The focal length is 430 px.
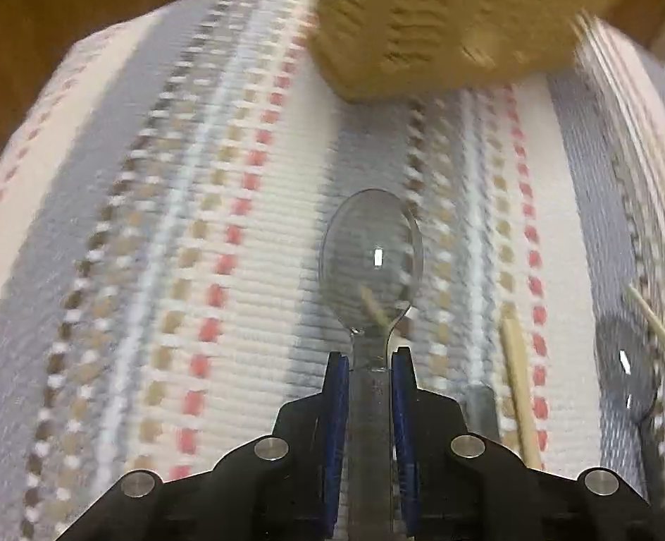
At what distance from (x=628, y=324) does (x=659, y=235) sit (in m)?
0.07

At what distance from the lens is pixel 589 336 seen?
6.56 inches

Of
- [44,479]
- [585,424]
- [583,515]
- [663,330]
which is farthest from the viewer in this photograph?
[663,330]

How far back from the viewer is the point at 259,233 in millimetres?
174

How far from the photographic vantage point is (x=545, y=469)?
140 mm

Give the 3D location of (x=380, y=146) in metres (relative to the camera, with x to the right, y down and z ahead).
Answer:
(0.022, -0.059, 0.201)

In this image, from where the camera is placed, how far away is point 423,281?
0.566ft

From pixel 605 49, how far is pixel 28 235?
42.5cm

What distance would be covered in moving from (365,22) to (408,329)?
0.14 m

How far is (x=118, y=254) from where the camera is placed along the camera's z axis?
0.16 meters

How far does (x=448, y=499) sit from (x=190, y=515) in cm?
4.5

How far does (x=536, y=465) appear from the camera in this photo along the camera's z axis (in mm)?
138

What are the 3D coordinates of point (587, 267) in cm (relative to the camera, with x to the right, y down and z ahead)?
(12.2, -0.1, 18.2)

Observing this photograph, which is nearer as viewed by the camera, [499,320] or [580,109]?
[499,320]

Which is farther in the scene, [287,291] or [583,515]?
[287,291]

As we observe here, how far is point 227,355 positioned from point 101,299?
0.187 feet

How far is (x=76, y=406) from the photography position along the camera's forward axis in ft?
0.44

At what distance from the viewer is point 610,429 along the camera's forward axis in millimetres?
148

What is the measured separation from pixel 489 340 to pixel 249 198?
11.5cm

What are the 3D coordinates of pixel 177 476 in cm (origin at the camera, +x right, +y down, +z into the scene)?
(-5.5, 7.0, 13.0)

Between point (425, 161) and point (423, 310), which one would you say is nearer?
point (423, 310)

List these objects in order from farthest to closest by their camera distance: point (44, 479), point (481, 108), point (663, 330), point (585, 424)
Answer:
point (481, 108) > point (663, 330) > point (585, 424) > point (44, 479)

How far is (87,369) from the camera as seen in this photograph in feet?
0.46
